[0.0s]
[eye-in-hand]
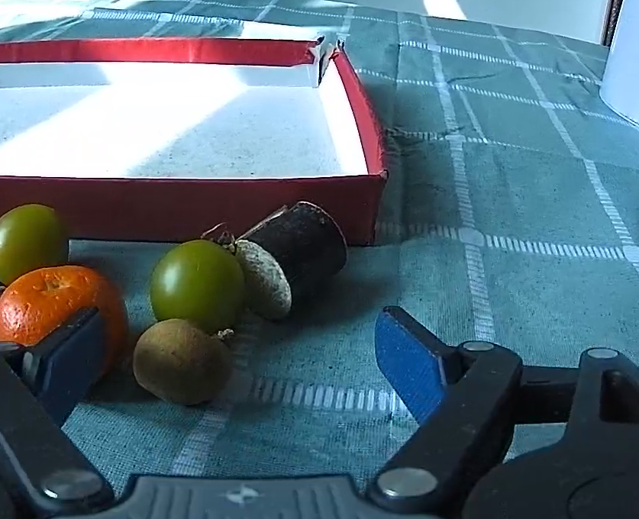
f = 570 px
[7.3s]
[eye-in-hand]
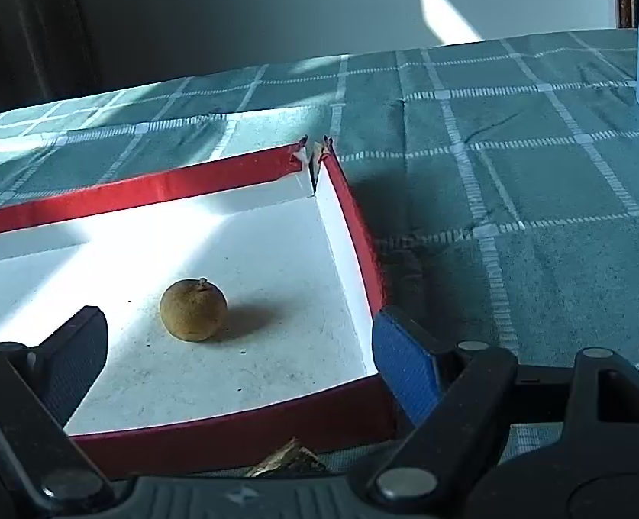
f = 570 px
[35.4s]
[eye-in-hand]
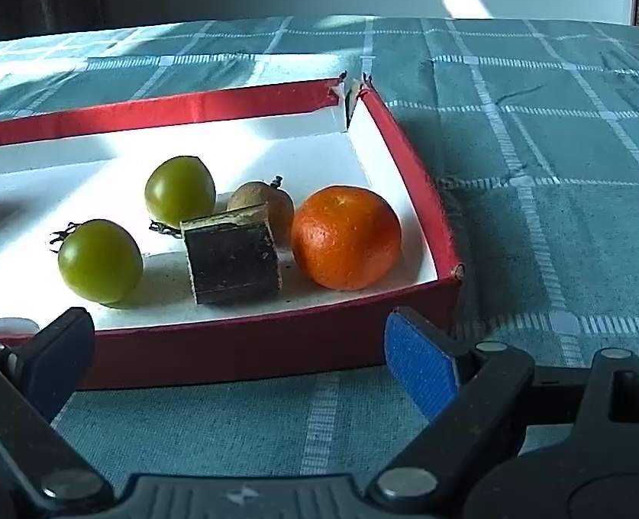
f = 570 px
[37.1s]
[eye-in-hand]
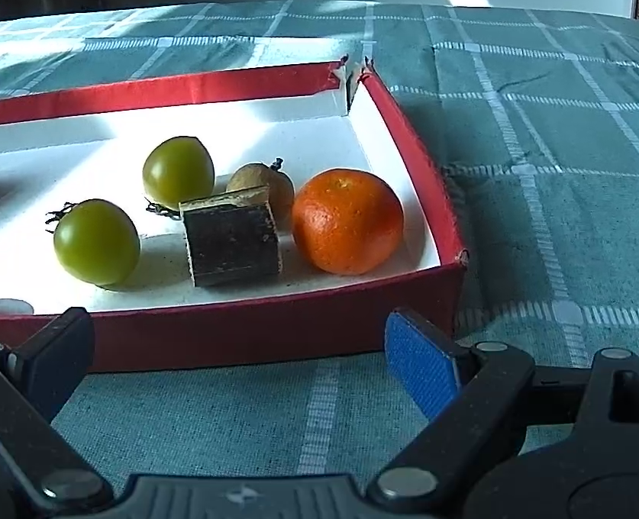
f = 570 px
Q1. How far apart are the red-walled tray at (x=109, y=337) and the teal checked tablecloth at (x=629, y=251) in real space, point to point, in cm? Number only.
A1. 21.9

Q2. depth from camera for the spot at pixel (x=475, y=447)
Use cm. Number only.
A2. 7.0

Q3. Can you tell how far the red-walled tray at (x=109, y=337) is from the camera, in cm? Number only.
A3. 16.8

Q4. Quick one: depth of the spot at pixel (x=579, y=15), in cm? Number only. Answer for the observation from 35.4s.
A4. 91.3

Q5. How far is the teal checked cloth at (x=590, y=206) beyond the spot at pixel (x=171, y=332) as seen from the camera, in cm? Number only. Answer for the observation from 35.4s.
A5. 10.2

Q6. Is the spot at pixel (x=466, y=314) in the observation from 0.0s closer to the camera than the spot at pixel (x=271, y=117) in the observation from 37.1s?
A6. yes

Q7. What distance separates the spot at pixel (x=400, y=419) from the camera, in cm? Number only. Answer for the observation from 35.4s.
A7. 18.1

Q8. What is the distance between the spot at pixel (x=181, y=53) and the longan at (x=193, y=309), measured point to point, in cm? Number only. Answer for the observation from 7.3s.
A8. 114.3

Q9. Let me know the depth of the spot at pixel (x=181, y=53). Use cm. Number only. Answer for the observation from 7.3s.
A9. 123.8

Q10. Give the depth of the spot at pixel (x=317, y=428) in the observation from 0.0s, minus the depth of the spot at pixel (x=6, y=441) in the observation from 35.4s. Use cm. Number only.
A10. 11.0

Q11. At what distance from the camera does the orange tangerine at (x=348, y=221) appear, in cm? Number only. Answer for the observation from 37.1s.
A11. 21.1

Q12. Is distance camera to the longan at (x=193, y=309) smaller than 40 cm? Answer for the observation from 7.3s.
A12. yes

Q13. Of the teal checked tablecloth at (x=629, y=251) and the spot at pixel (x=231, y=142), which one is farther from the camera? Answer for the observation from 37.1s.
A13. spot at pixel (x=231, y=142)

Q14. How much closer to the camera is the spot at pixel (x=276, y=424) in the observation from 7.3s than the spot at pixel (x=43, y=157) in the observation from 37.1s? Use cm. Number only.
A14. 12.6

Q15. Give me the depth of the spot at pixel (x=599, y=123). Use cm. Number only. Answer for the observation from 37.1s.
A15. 33.9

